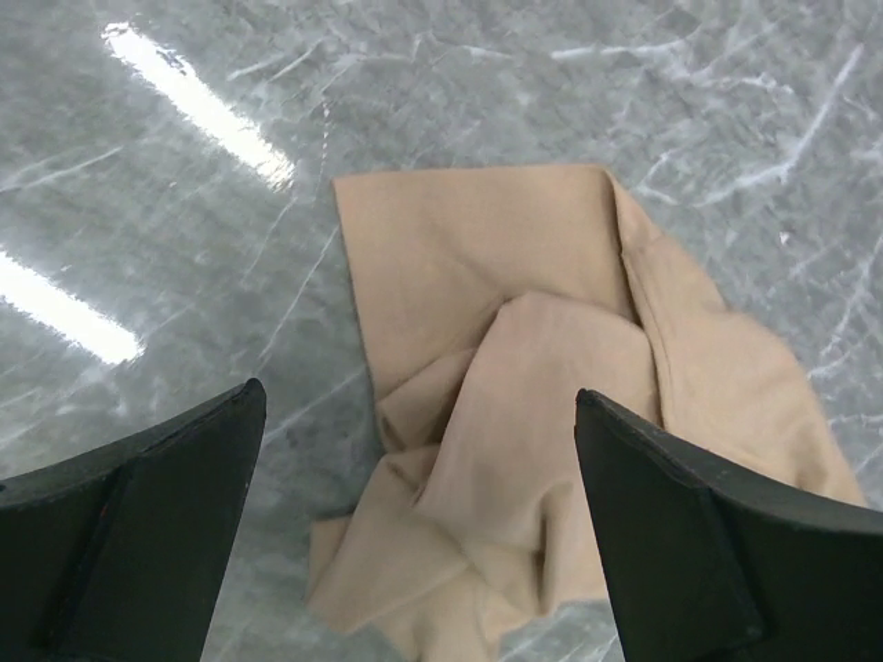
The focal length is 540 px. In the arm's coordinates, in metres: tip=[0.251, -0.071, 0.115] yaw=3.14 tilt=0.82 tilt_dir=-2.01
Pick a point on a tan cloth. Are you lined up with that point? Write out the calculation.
Tan cloth: at (516, 288)
Where the gripper would land if it went straight down: (332, 338)
Gap right in the image ≈ 0.094 m
Gap up in the image ≈ 0.020 m
Image right, in the arm's axes = (cos(yaw), sin(yaw)) = (cos(3.14), sin(3.14)) = (-1.000, 0.002)
Image up, in the arm's axes = (-sin(yaw), cos(yaw)) = (-0.002, -1.000)
Move = gap right × image right + gap up × image up = 0.094 × (-1.000, 0.002) + 0.020 × (-0.002, -1.000) = (-0.094, -0.020) m
Target = tip + move = (0.251, -0.071) + (-0.094, -0.020) = (0.157, -0.091) m
Length of the move = √((-0.094)² + (-0.020)²) = 0.096 m
Lined up (within 0.02 m)? 0.096 ≥ 0.02, so no
